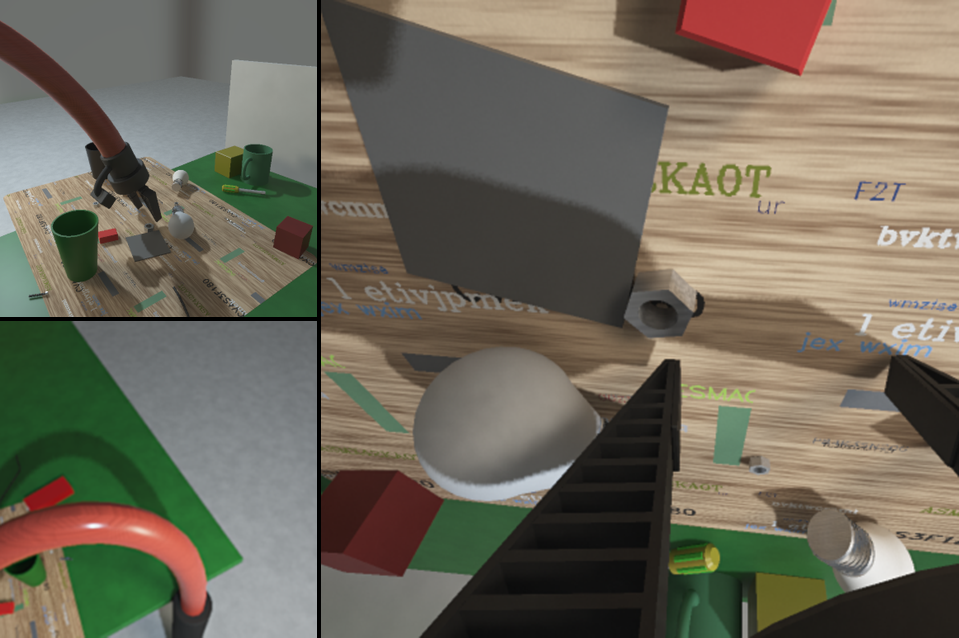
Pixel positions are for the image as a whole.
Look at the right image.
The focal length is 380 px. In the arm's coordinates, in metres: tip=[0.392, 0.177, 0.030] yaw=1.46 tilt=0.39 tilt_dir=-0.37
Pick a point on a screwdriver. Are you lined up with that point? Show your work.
Screwdriver: at (693, 558)
Where the gripper would land: (782, 358)
Gap right in the picture ~ -0.033 m
Gap up in the picture ~ -0.218 m
Picture right, in the arm's axes = (cos(yaw), sin(yaw)) = (cos(1.46), sin(1.46)) = (0.111, 0.994)
Picture up, in the arm's axes = (-sin(yaw), cos(yaw)) = (-0.994, 0.111)
Move = gap right * picture right + gap up * picture up = -0.033 * (0.111, 0.994) + (-0.218) * (-0.994, 0.111) = (0.213, -0.057) m
New position = tip + move = (0.392, 0.177) + (0.213, -0.057) = (0.605, 0.120) m
Length of the move = sqrt(0.213**2 + (-0.057)**2) = 0.220 m
Lined up (within 0.02 m)? 0.220 >= 0.02, so no
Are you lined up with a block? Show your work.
Block: at (367, 523)
Where the gripper would land: (782, 358)
Gap right in the picture ~ -0.230 m
Gap up in the picture ~ -0.138 m
Picture right, in the arm's axes = (cos(yaw), sin(yaw)) = (cos(1.46), sin(1.46)) = (0.111, 0.994)
Picture up, in the arm's axes = (-sin(yaw), cos(yaw)) = (-0.994, 0.111)
Move = gap right * picture right + gap up * picture up = -0.230 * (0.111, 0.994) + (-0.138) * (-0.994, 0.111) = (0.112, -0.244) m
New position = tip + move = (0.392, 0.177) + (0.112, -0.244) = (0.504, -0.067) m
Length of the move = sqrt(0.112**2 + (-0.244)**2) = 0.268 m
Lined up (within 0.02 m)? 0.268 >= 0.02, so no
